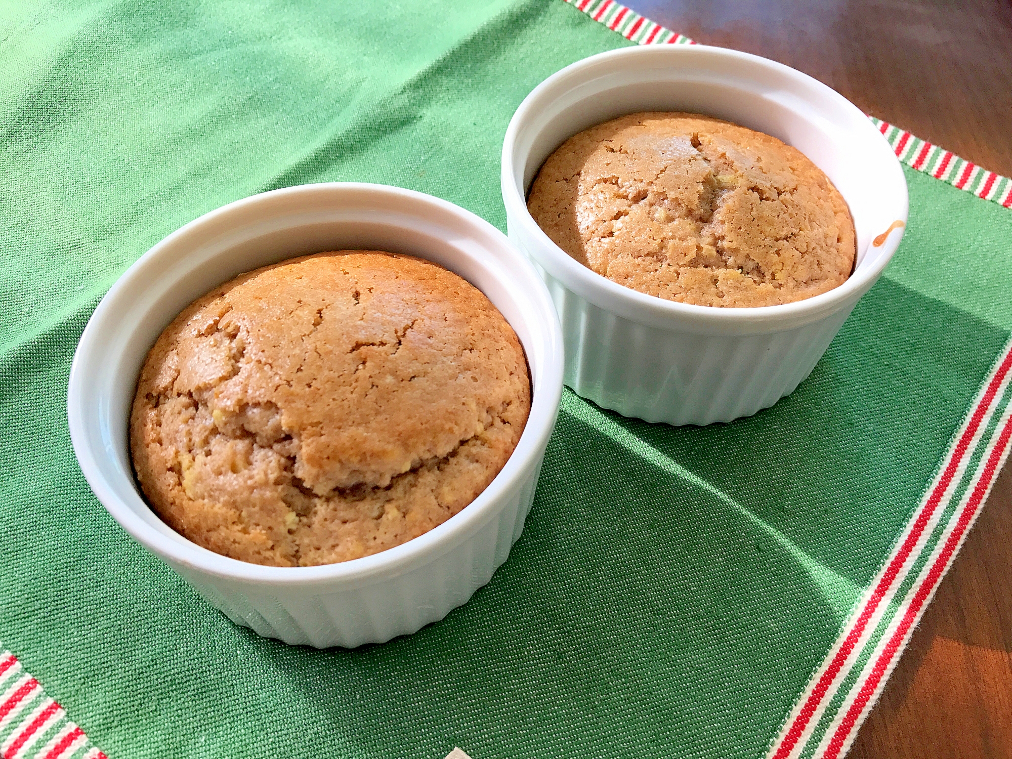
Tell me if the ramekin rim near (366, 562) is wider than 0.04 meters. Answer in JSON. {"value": true}
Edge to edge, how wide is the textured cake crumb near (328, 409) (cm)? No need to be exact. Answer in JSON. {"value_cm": 8}
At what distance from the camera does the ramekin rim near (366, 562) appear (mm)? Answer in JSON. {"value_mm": 172}
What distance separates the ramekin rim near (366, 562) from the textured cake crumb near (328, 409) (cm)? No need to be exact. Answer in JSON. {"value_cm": 3}
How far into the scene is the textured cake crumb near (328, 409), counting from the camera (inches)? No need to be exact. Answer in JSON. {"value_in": 7}
